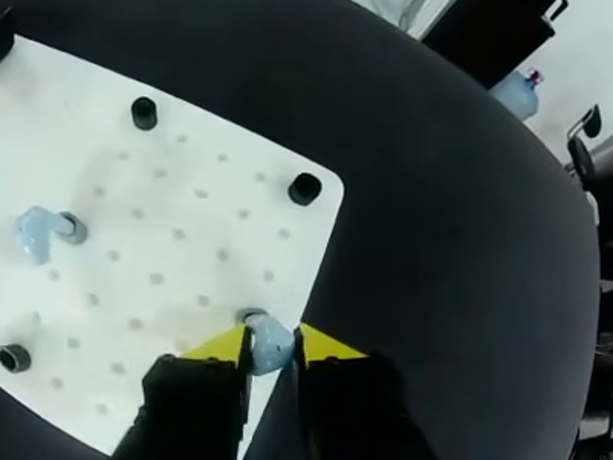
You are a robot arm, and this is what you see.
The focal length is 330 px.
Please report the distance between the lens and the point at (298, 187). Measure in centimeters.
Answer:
13.9cm.
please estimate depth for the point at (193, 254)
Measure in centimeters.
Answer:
12.5cm.
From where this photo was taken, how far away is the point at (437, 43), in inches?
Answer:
45.9in.
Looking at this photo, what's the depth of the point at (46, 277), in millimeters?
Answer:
99mm.
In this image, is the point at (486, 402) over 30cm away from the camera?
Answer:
No.
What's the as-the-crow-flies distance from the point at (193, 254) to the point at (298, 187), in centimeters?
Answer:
5.3cm.
